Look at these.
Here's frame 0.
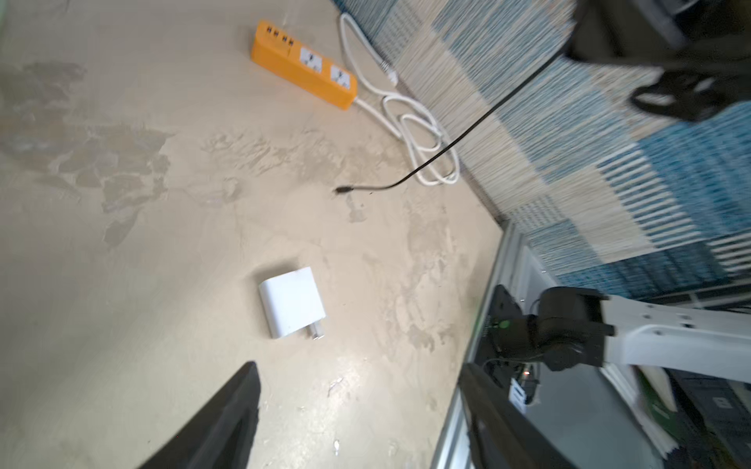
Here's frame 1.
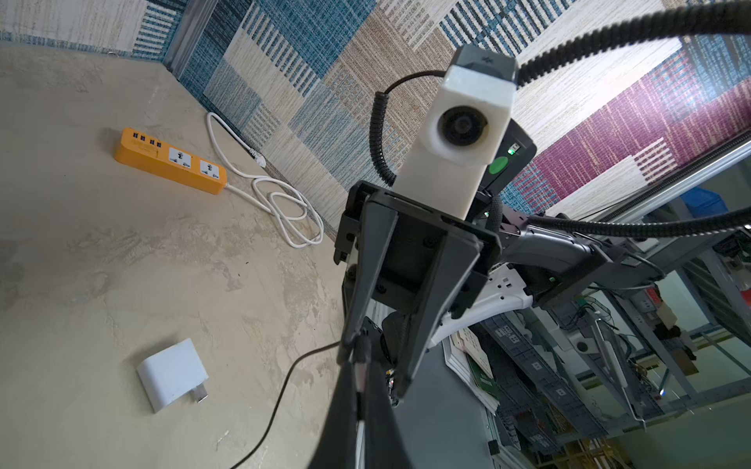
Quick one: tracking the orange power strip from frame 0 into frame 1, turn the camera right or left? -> Left
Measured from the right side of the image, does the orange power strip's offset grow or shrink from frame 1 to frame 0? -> Shrink
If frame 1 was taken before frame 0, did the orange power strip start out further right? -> No
